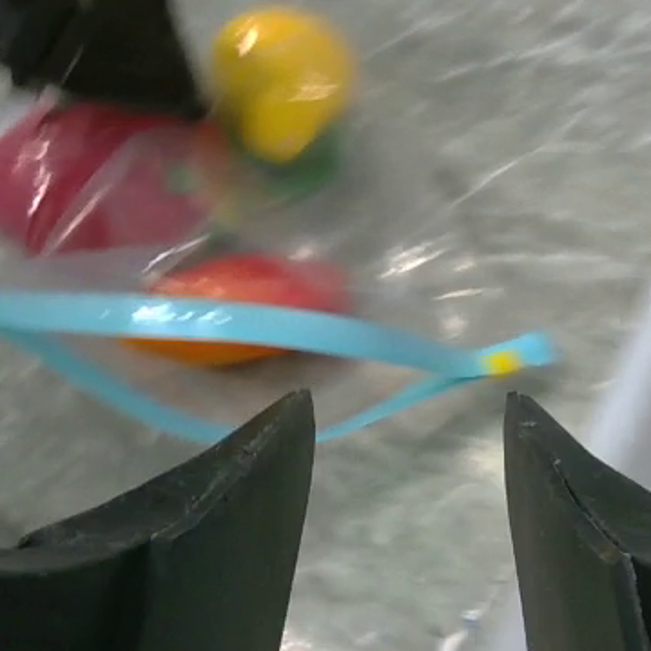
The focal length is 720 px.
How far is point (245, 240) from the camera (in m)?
0.387
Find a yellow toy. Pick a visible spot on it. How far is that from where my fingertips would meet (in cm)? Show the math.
Where the fingertips would meet: at (405, 411), depth ≈ 14.9 cm
Yellow toy: at (281, 62), depth ≈ 35.0 cm
Forward = object depth − fingertip depth = 35.0 − 14.9 = 20.1 cm
Right of the fingertips ≈ -6.8 cm
Down from the fingertips ≈ -14.7 cm
Total distance = √(forward² + right² + down²) = √(20.1² + (-6.8)² + (-14.7)²) = 25.8 cm
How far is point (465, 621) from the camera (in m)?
0.305
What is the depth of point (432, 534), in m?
0.322
